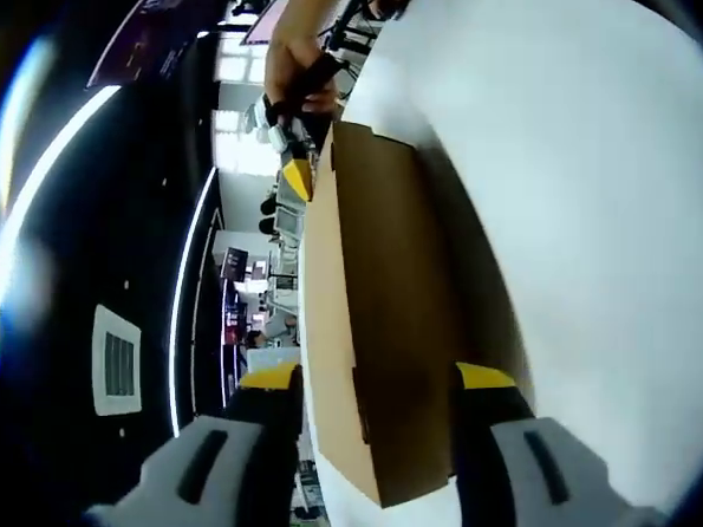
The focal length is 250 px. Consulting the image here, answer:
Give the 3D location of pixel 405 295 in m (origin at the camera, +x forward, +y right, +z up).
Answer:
(0.145, 0.032, -0.019)

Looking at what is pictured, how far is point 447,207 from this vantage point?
19.5cm

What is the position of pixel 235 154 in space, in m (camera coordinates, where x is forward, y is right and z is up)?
(4.610, -2.551, 2.331)

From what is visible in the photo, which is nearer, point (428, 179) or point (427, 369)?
point (427, 369)

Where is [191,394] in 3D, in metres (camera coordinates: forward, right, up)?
(3.574, -3.117, -2.495)

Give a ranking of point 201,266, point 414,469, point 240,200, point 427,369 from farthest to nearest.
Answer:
point 240,200, point 201,266, point 427,369, point 414,469

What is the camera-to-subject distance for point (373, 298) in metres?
0.137

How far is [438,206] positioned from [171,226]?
4.391m

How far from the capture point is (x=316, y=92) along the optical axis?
10.42 inches

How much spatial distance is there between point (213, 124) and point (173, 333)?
3.984m

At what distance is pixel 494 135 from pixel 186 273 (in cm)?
500.6

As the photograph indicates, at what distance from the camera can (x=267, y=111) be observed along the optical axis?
0.276 metres

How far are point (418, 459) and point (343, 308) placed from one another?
0.304ft

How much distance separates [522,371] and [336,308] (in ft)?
0.397

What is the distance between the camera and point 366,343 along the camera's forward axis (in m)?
0.121

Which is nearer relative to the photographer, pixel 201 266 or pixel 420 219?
pixel 420 219

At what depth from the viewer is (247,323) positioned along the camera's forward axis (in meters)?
3.275

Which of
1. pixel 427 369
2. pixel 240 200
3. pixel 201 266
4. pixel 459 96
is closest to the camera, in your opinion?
pixel 427 369

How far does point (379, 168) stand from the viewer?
0.199m

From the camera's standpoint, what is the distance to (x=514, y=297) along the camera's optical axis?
0.415 feet

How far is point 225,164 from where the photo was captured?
4.766 m

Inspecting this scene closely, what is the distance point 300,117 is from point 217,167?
5746 mm

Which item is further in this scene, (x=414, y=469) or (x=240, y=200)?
(x=240, y=200)
